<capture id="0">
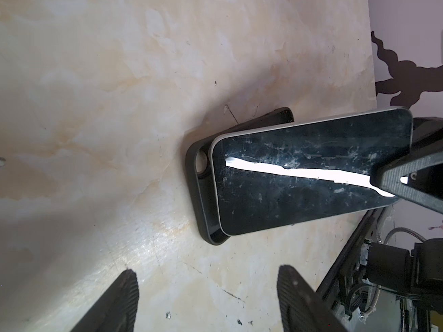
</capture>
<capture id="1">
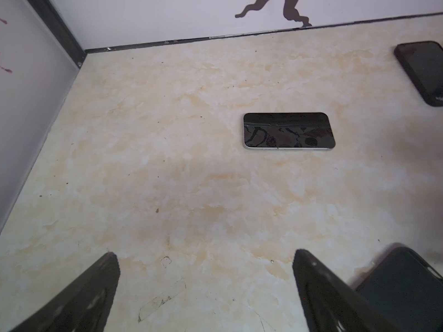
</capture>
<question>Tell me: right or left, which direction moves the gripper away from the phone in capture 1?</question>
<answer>Left.</answer>
